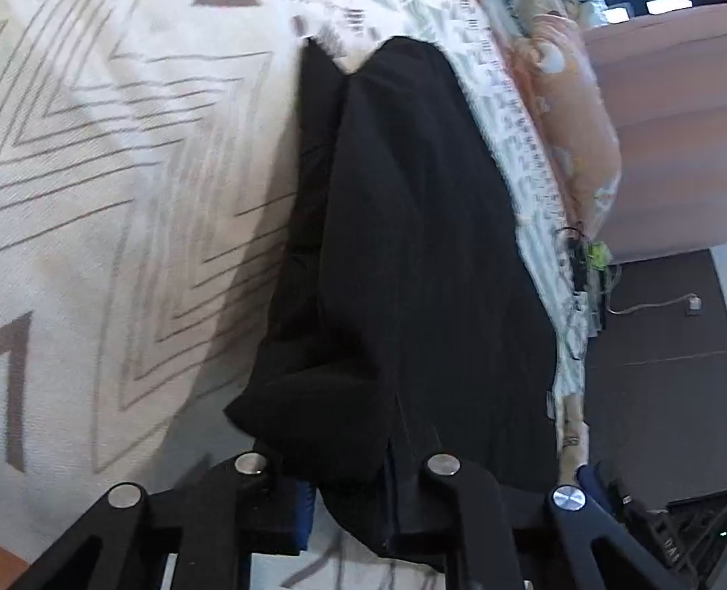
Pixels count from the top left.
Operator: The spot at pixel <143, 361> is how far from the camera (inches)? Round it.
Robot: That's 5 inches.
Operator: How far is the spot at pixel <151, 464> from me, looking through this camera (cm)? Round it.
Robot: Around 11 centimeters.
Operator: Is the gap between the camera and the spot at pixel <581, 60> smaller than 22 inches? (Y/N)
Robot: N
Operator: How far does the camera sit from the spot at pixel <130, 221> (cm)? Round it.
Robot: Approximately 12 centimeters.
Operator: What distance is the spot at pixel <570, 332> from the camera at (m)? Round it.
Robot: Its depth is about 0.83 meters.
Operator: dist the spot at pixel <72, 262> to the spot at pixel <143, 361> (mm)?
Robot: It's about 39 millimeters.
